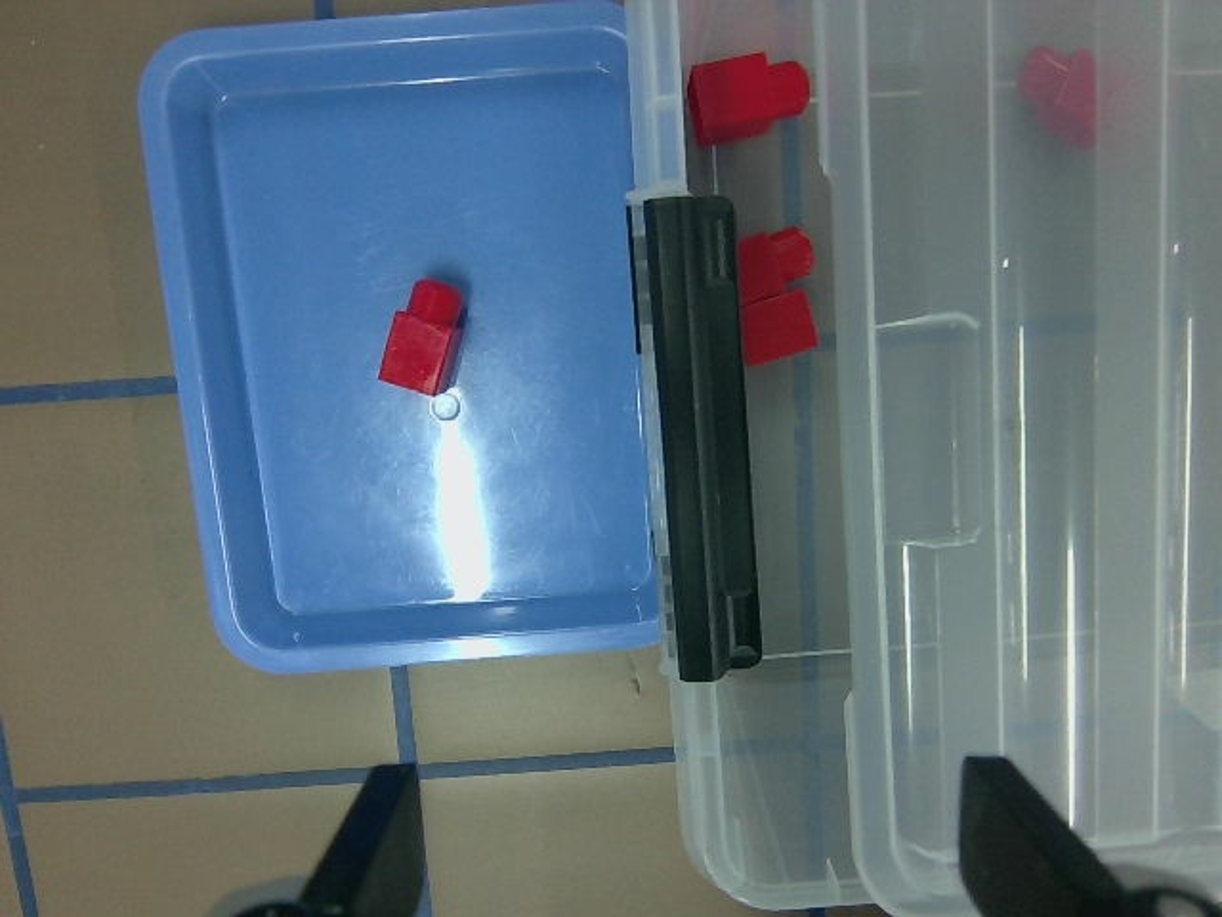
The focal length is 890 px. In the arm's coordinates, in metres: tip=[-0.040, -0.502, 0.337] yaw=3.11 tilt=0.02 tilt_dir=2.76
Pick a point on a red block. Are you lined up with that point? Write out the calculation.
Red block: pixel (736, 94)
Going straight down, the gripper lands at: (628, 491)
Offset right in the picture: about 0.056 m
Offset up in the picture: about 0.201 m
Picture right, in the arm's axes = (cos(yaw), sin(yaw)) = (cos(3.11), sin(3.11)) = (-1.000, 0.032)
Picture up, in the arm's axes = (-sin(yaw), cos(yaw)) = (-0.032, -1.000)
Move = offset right * picture right + offset up * picture up = 0.056 * (-1.000, 0.032) + 0.201 * (-0.032, -1.000) = (-0.062, -0.199) m
Target = tip + move = (-0.040, -0.502) + (-0.062, -0.199) = (-0.102, -0.701) m
Length of the move = sqrt((-0.062)^2 + (-0.199)^2) = 0.208 m
Lined up (within 0.02 m)? 0.208 >= 0.02, so no
